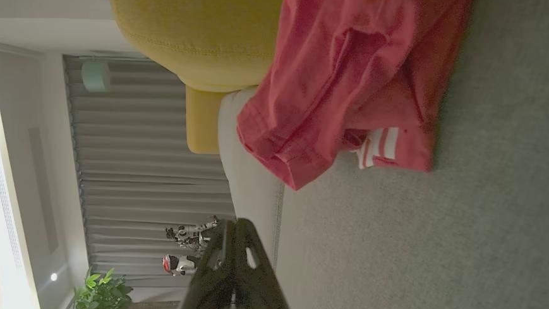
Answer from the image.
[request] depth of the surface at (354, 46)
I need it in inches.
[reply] 6.5
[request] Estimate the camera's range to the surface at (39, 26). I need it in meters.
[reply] 1.872
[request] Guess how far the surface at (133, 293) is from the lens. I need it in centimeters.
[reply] 376.5
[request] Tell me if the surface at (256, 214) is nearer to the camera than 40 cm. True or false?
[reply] false
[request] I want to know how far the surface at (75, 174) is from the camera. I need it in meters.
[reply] 3.586
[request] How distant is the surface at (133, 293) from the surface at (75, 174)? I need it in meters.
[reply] 1.749
